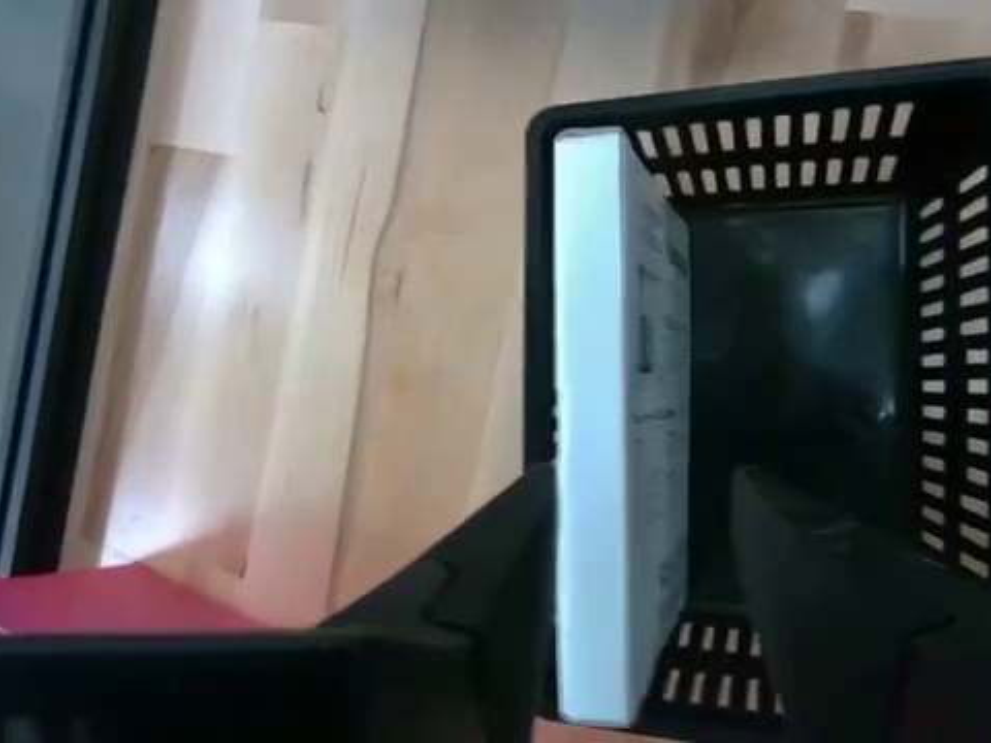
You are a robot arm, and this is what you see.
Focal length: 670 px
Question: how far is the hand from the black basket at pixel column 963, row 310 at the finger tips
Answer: roughly 10.6 cm

